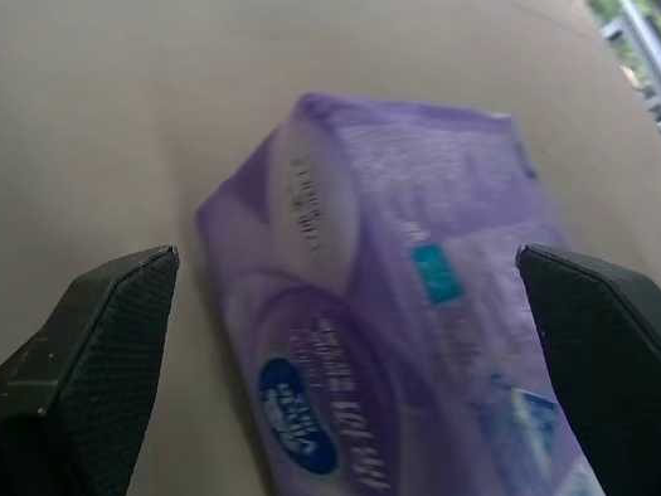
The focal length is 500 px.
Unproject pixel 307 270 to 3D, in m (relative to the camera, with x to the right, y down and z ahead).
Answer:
(-0.005, 0.005, 0.114)

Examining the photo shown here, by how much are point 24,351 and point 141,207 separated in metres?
0.080

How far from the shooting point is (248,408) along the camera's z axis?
13.0 cm

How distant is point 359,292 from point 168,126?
0.089 m

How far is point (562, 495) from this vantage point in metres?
0.100

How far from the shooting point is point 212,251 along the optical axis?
0.462ft

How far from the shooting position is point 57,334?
6.4 cm

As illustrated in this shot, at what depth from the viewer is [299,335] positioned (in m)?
0.117

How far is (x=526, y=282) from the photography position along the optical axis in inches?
4.16

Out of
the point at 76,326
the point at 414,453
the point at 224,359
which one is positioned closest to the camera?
the point at 76,326

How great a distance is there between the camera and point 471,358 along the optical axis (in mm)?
100

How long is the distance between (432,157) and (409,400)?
59 millimetres

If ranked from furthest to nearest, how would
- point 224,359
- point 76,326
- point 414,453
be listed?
point 224,359 > point 414,453 > point 76,326

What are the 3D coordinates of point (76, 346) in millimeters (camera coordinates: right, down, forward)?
(-32, 13, 62)

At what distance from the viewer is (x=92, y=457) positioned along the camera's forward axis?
0.203 feet

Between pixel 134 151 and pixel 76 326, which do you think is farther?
pixel 134 151

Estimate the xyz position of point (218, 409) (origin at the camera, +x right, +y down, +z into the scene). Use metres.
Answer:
(-0.028, 0.041, 0.124)

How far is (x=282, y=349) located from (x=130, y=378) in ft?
0.165

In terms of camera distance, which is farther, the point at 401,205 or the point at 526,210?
the point at 526,210

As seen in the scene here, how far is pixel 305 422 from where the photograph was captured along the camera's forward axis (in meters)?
0.116

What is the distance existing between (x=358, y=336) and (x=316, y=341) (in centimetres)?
1.2

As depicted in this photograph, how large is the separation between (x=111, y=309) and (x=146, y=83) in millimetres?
109
